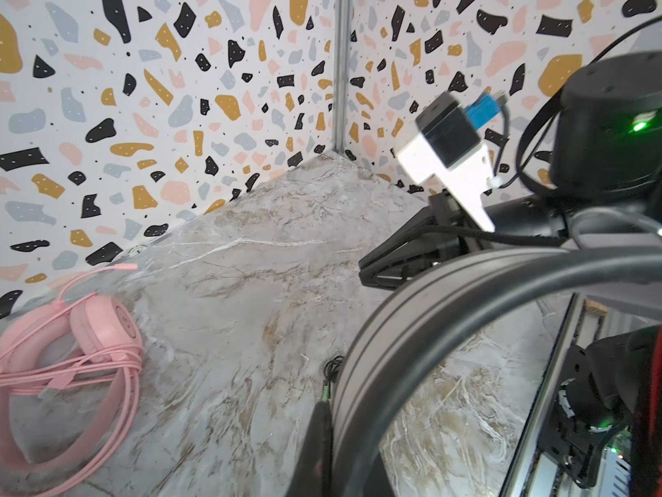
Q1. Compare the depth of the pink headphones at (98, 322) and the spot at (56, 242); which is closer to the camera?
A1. pink headphones at (98, 322)

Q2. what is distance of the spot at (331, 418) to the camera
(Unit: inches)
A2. 3.1

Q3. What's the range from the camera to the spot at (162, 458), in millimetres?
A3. 359

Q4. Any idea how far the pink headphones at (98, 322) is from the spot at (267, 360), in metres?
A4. 0.227

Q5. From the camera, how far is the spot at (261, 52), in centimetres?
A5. 62.0

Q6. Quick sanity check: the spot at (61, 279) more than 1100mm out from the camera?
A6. no

